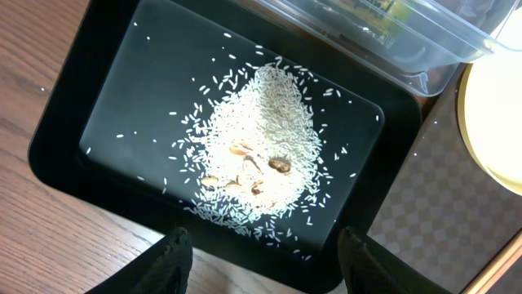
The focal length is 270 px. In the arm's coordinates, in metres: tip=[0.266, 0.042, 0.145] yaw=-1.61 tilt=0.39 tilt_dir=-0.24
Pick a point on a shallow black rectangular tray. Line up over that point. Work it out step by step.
Shallow black rectangular tray: pixel (62, 167)
Spot straight below the gripper: (248, 172)
Offset right in the picture ≈ -0.157 m
Offset up in the picture ≈ 0.006 m
Picture right, in the arm's axes = (cos(yaw), sin(yaw)) = (cos(-1.61), sin(-1.61)) = (-0.039, -0.999)
Picture up, in the arm's axes = (-sin(yaw), cos(yaw)) = (0.999, -0.039)
Move = offset right × picture right + offset up × picture up = -0.157 × (-0.039, -0.999) + 0.006 × (0.999, -0.039) = (0.012, 0.157) m
Target = tip + move = (0.266, 0.042) + (0.012, 0.157) = (0.278, 0.199) m
Distance to move = √(0.012² + 0.157²) = 0.157 m
Lined up before moving (within 0.02 m)? 0.157 ≥ 0.02, so no
